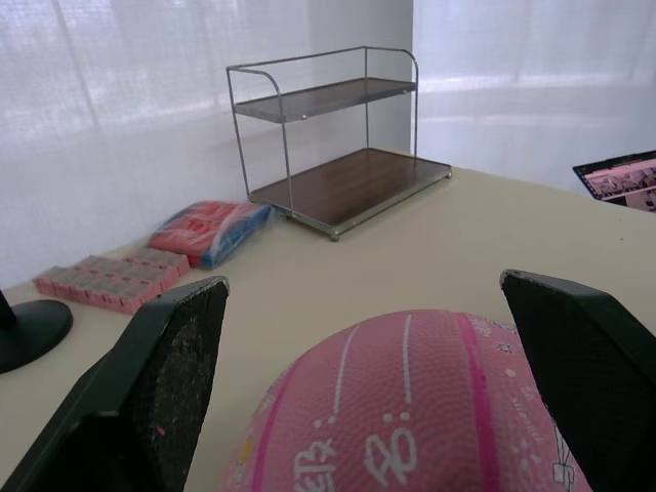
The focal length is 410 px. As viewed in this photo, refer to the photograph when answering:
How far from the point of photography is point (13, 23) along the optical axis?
0.433 m

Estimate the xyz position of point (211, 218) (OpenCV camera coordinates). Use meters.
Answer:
(-0.165, -0.039, 0.564)

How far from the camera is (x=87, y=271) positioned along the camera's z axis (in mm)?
480

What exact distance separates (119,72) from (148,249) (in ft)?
0.785

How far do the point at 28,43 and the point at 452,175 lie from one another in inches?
25.09

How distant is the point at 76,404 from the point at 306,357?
0.368 feet

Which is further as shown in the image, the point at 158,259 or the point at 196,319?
the point at 158,259

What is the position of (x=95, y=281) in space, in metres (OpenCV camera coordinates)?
(-0.270, 0.040, 0.460)

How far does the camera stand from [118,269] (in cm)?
48.1

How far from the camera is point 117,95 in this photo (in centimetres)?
53.3

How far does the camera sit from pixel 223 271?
1.606 ft

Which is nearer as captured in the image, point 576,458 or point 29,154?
point 576,458

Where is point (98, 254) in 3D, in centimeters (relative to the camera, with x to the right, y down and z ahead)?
(-33.0, 1.2, 57.1)

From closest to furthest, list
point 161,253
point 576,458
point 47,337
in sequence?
point 576,458 → point 47,337 → point 161,253

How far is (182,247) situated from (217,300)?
431mm

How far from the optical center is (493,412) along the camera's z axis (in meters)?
0.117

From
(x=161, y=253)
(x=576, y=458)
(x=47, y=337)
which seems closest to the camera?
(x=576, y=458)

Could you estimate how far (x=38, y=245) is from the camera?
522mm

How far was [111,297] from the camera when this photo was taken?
0.434m

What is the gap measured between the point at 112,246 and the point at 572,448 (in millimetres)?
623

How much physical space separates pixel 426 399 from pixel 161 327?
85 millimetres

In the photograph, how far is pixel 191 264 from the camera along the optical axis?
502 millimetres

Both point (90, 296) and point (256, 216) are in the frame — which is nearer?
point (90, 296)
